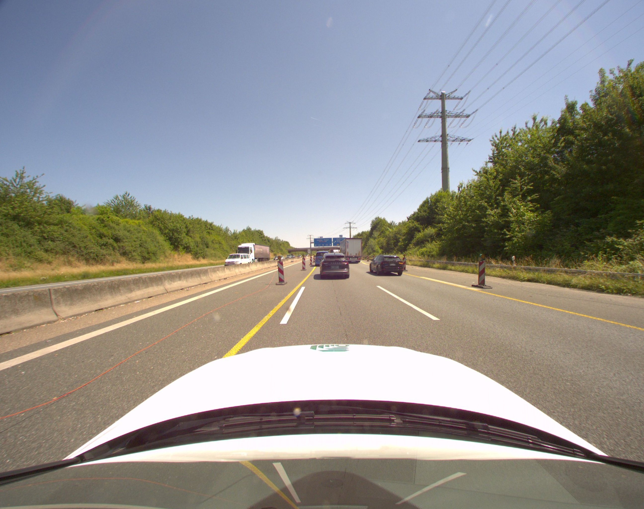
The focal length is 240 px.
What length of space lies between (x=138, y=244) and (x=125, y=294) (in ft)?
121

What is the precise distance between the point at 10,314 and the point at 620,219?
922 inches

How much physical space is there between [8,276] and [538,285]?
114 ft

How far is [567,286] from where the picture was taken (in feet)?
35.0

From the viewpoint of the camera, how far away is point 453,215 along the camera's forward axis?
27.6 metres

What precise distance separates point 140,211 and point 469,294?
61.1 metres

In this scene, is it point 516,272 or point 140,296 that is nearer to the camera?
point 140,296

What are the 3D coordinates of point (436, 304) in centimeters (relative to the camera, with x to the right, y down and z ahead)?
(328, 151, 719)

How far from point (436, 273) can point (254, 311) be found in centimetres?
1633

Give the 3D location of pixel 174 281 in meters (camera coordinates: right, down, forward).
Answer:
(-6.72, 1.26, 10.63)

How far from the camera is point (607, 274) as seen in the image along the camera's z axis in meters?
9.73

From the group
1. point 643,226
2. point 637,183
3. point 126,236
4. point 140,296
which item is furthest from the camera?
point 126,236

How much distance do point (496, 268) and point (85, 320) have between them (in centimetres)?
2045

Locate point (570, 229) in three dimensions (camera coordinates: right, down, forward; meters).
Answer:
(15.34, -1.44, 15.15)

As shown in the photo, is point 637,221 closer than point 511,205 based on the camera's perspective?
Yes

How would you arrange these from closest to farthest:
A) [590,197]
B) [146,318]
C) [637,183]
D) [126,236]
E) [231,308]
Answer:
[146,318]
[231,308]
[637,183]
[590,197]
[126,236]

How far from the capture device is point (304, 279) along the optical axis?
14.6 metres

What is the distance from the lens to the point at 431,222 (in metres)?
45.1

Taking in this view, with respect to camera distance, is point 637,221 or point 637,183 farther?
point 637,183

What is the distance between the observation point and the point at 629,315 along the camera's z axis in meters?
5.75

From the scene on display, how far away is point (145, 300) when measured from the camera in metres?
8.52

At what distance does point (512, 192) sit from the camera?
19990 mm

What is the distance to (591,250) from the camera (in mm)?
12544
